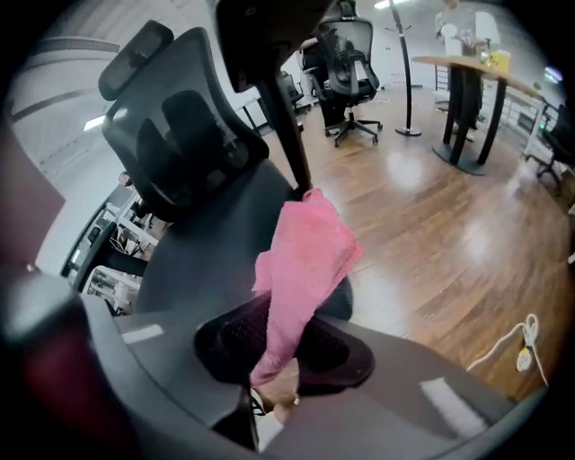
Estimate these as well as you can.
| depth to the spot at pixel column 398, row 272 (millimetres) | 464 |
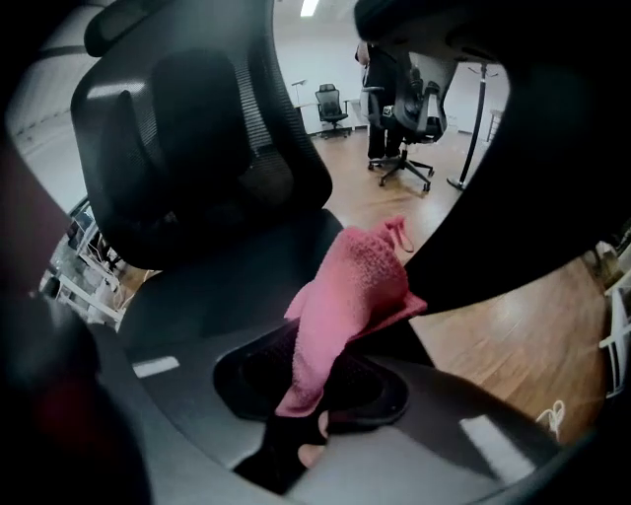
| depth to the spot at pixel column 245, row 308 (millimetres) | 139 |
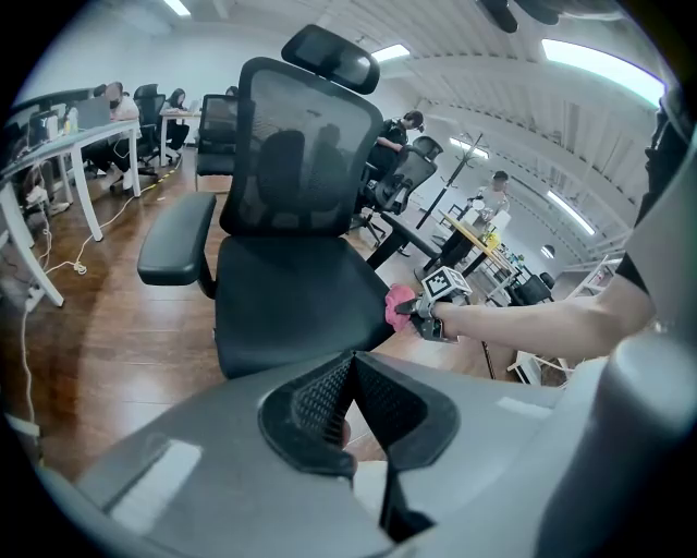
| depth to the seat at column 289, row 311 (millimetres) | 353 |
